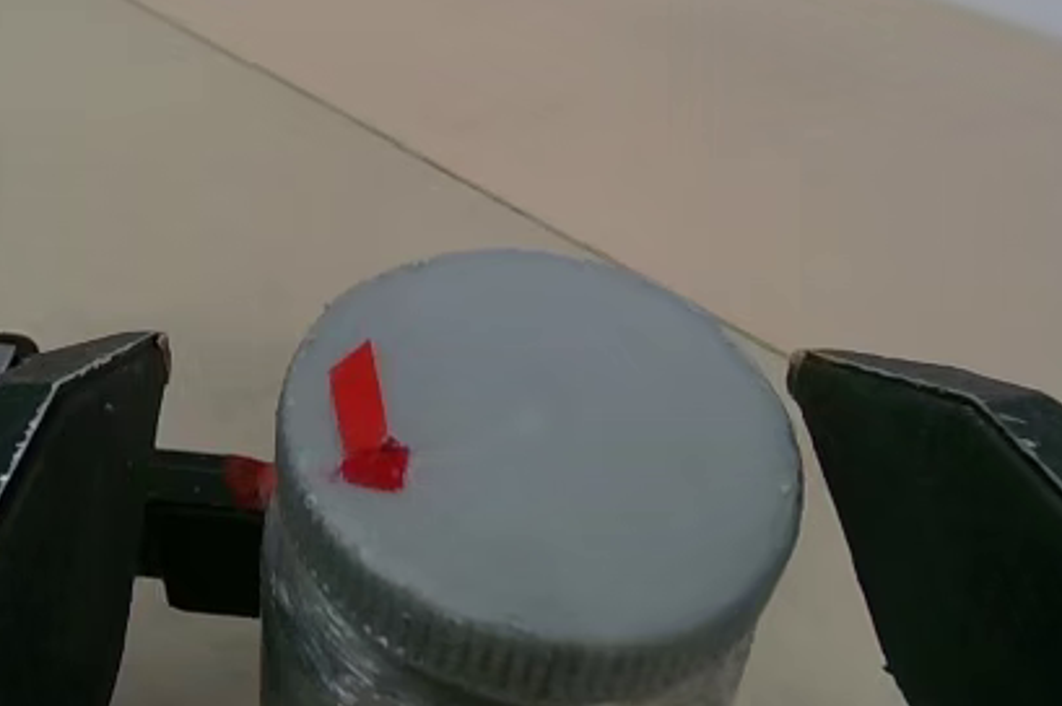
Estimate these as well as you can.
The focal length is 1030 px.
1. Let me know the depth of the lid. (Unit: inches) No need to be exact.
3
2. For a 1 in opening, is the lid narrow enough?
No.
